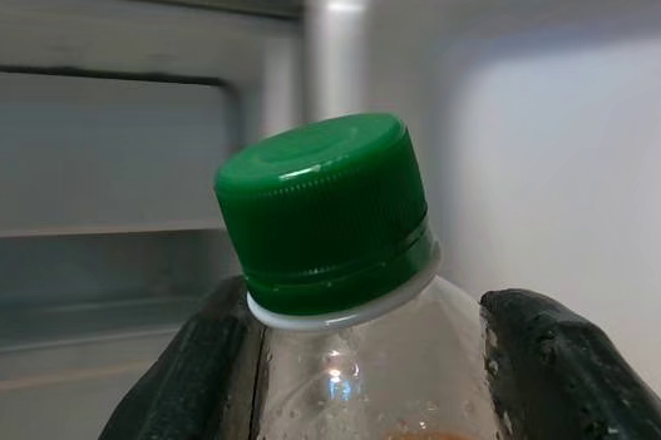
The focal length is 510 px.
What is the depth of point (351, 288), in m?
0.070
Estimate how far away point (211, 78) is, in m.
0.364
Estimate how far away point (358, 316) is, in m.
0.073
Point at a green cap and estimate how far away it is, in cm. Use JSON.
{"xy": [322, 199], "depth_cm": 6.3}
